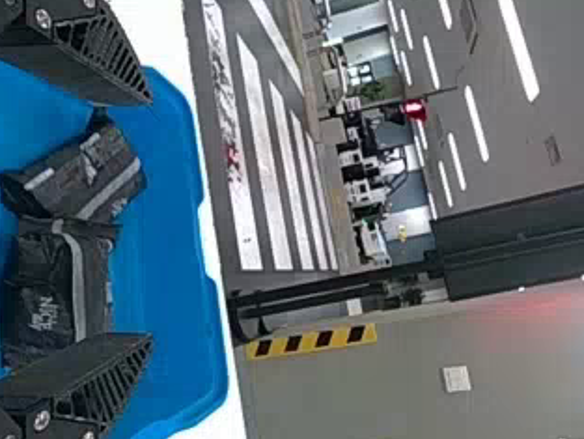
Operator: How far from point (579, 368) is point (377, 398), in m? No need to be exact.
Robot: Approximately 1.02 m.
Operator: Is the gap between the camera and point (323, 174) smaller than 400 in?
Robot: Yes.
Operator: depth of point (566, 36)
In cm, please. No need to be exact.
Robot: Approximately 323 cm.
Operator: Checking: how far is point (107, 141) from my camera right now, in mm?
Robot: Approximately 350 mm.
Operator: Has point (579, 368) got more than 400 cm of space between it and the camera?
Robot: No.
